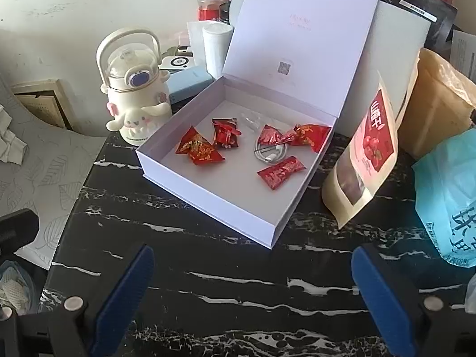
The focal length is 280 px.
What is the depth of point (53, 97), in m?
0.768
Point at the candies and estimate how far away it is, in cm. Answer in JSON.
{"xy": [281, 172], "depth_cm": 39.8}
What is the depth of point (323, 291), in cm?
30.0
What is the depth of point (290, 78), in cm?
42.2
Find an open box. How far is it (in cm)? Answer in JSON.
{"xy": [209, 195], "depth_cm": 32.1}
